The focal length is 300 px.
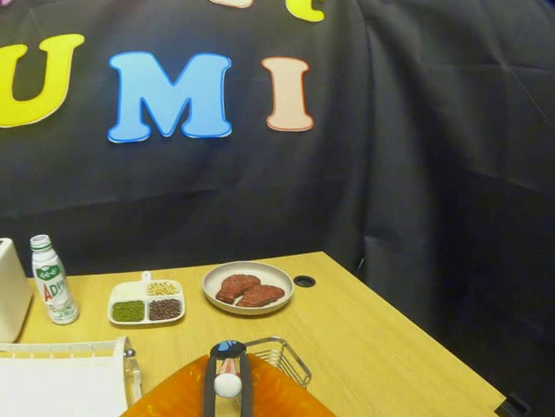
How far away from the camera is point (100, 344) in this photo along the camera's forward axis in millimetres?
305

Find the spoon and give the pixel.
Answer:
[227,383]

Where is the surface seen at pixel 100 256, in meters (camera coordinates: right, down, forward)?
(-0.493, 0.147, 0.716)

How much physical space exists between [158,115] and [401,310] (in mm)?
1057

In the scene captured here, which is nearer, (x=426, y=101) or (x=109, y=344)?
(x=109, y=344)

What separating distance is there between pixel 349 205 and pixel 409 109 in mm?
474

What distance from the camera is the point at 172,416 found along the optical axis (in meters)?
0.071

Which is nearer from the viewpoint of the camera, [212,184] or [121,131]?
[121,131]

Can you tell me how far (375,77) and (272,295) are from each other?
3.362 ft

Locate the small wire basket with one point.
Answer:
[284,355]

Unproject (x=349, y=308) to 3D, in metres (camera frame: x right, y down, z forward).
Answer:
(0.148, 0.222, 0.548)

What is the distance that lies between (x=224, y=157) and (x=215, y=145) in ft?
0.157

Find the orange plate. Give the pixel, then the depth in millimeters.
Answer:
[180, 407], 78 millimeters

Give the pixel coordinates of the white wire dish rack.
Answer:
(8, 393)

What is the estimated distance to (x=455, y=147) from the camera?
2.669 ft

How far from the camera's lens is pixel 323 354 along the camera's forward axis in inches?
16.46

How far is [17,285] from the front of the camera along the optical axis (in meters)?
0.388

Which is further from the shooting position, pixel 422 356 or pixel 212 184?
pixel 212 184

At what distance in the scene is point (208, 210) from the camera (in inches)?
34.17

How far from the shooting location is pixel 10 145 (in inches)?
20.77

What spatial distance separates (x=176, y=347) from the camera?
41.6 centimetres
